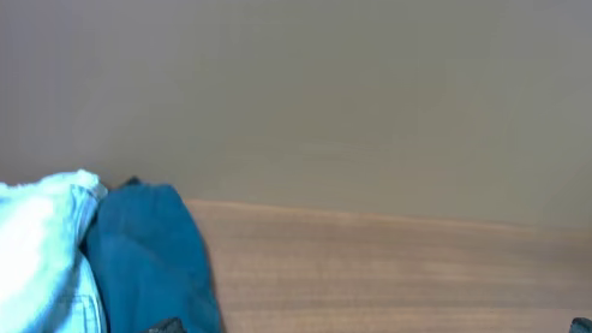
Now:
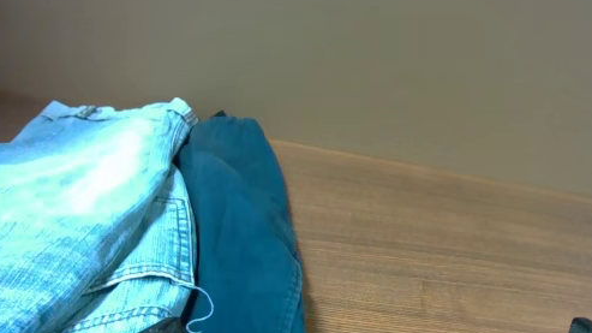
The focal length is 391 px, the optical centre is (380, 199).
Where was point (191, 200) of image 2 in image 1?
[101, 293]
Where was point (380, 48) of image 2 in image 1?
[293, 106]
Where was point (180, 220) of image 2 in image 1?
[88, 322]
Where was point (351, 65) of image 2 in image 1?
[266, 123]
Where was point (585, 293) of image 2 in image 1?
[501, 326]
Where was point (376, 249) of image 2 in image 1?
[303, 311]
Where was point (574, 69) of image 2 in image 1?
[476, 114]
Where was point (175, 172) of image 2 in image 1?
[82, 262]
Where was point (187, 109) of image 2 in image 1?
[94, 182]
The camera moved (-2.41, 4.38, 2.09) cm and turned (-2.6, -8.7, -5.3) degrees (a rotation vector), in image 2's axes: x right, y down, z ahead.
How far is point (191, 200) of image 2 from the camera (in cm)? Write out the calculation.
Match in image 1: (101, 293)
Lens distortion: small
Corrected for the turn = (101, 293) rotated by (2.6, 8.7, 5.3) degrees = (178, 246)
Shift in y = 246 - 200 = 46 px
Pixels from centre = 246 - 199 = 47 px
Depth = (focal length · move down - pixels from centre · move ahead) / shift = (391 · 4.38 - 47 · 2.09) / 46 = (1712.58 - 98.23) / 46 = 1614.35 / 46 = 35.1 cm
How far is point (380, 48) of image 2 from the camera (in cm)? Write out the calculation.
Match in image 1: (293, 106)
Lens distortion: small
Corrected for the turn = (293, 106) rotated by (2.6, 8.7, 5.3) degrees = (363, 84)
Shift in y = 84 - 48 = 36 px
Pixels from centre = 84 - 199 = -115 px
Depth = (focal length · move down - pixels from centre · move ahead) / shift = (391 · 4.38 - (-115) · 2.09) / 36 = (1712.58 - (-240.35)) / 36 = 1952.93 / 36 = 54.2 cm
